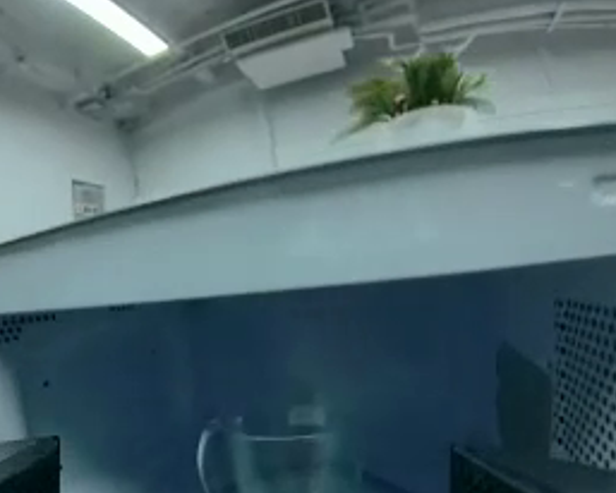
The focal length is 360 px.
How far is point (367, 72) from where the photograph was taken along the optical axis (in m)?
3.40

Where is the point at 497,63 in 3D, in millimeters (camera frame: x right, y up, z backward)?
(1745, 1661, -3043)

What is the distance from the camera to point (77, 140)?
3.37 meters

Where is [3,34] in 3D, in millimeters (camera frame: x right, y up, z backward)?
(-2358, 1801, -2099)

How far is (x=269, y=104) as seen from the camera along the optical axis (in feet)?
12.11

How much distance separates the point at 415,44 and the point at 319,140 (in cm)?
122.5

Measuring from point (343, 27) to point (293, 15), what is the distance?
415 mm

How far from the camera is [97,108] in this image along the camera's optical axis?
350.8 centimetres

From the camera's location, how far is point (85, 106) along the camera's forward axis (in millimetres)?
3380

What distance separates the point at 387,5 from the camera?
2.75 m

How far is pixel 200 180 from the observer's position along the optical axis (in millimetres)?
3908

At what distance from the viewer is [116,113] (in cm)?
379.2

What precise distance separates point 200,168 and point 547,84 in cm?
353.1

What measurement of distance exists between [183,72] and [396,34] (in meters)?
2.01

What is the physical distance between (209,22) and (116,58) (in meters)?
1.00

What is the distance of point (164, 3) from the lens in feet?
9.14

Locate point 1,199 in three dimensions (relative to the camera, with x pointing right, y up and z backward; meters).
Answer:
(-2.598, 0.460, -2.444)
